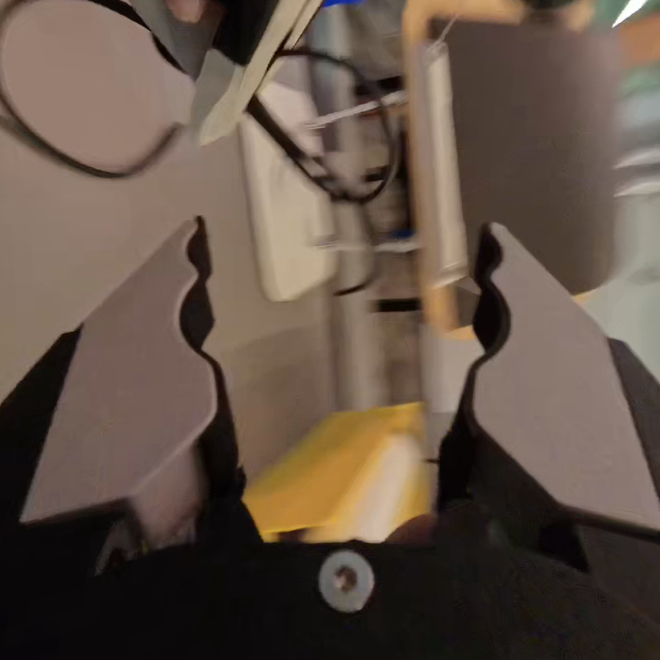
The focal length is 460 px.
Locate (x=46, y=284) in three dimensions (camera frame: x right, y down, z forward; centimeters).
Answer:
(-14.7, -2.7, 24.1)

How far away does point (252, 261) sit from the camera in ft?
1.40

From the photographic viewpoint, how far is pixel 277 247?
0.46 m

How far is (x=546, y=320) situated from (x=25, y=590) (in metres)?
0.09

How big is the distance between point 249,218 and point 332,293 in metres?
0.21

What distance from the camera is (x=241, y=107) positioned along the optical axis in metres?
0.19

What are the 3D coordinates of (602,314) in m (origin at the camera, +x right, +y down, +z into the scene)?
(2.618, -0.195, 4.342)

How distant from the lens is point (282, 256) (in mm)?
475

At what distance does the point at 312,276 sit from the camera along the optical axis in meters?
0.54

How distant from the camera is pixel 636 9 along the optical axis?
12.872ft

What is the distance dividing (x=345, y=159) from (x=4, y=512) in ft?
2.22

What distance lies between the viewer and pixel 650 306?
418.6cm

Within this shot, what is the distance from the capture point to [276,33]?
0.16 meters

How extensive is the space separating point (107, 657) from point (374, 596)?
0.087ft

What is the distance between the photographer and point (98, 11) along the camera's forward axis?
0.852 feet

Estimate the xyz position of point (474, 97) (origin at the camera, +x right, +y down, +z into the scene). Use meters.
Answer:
(0.134, -0.219, 0.394)
